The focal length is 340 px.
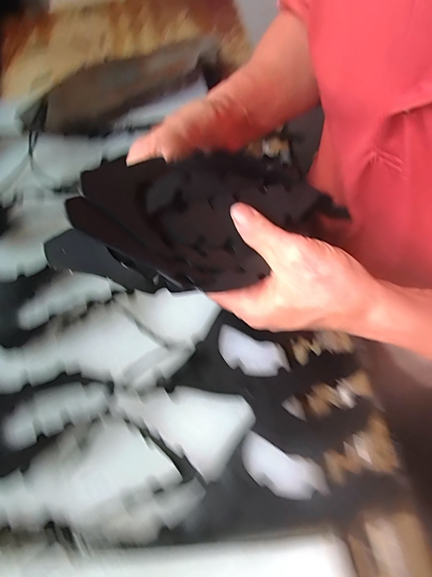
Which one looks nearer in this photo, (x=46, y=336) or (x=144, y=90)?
(x=46, y=336)

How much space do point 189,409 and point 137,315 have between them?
10.9 cm

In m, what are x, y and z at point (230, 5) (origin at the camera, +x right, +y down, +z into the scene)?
(0.025, -0.492, 0.596)

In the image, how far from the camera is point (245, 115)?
0.31 meters

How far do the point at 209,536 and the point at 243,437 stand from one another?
0.08m

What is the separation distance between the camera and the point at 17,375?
0.36 m

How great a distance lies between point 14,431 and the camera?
1.093ft

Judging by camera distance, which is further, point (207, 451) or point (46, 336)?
point (46, 336)

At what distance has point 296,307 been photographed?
228mm

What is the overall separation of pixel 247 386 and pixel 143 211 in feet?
0.67

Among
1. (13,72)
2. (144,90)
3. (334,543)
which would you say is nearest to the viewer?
(334,543)

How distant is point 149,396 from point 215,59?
48.9 cm

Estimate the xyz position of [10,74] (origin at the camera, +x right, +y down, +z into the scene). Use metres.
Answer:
(-0.325, -0.337, 0.541)

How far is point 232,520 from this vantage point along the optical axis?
0.30m

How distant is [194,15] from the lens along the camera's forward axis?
1.923 ft

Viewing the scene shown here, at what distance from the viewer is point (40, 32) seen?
1.992 feet

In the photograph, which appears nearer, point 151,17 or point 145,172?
point 145,172

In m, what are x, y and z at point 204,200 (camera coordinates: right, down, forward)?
(-0.008, -0.066, 0.255)

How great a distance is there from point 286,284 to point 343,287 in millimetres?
36

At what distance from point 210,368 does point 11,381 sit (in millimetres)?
211

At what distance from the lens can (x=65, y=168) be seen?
0.44m

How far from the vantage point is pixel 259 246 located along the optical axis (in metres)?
0.24

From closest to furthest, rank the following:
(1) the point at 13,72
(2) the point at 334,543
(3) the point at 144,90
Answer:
(2) the point at 334,543
(3) the point at 144,90
(1) the point at 13,72
